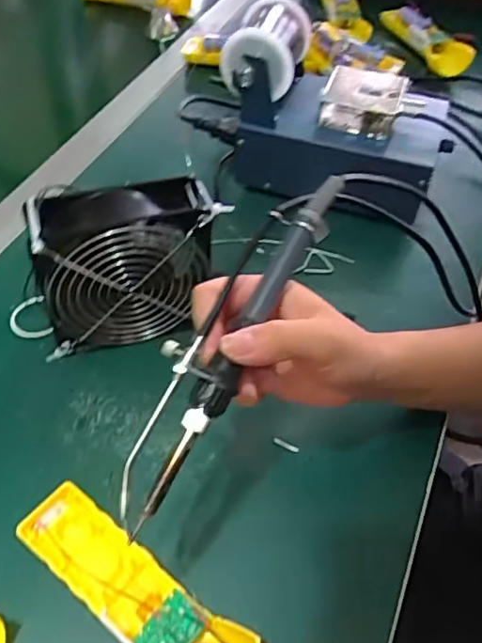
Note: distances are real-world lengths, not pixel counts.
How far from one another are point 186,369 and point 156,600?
5.79 inches

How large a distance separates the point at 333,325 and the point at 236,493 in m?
0.153

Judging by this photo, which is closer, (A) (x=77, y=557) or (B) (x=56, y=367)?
(A) (x=77, y=557)

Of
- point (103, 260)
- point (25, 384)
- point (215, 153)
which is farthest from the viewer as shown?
point (215, 153)

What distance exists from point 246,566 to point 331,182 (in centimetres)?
23.8

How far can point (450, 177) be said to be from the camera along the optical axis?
58.2cm

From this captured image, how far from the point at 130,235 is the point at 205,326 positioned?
0.367ft

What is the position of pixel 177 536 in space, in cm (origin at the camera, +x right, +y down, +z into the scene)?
(-4.1, 13.8, 36.2)

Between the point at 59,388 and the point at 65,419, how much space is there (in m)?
0.028

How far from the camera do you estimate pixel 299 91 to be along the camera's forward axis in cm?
52.7

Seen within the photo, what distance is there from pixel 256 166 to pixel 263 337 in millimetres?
307

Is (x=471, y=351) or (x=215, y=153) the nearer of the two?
(x=471, y=351)

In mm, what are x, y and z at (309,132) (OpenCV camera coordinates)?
(60, -166, 510)

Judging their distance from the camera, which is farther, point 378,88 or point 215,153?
point 215,153

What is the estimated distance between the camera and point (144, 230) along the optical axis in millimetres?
373

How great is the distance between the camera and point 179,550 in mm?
357

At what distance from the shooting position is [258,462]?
39.8 cm

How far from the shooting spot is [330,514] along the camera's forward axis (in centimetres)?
37.9

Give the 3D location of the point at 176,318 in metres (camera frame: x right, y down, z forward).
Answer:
(-0.051, -0.002, 0.445)

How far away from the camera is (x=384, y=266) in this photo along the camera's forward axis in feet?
1.667

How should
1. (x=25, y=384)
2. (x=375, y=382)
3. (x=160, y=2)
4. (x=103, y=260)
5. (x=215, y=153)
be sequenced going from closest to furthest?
(x=375, y=382)
(x=103, y=260)
(x=25, y=384)
(x=215, y=153)
(x=160, y=2)

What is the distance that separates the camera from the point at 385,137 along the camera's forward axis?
1.679 feet

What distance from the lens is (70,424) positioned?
0.407 m
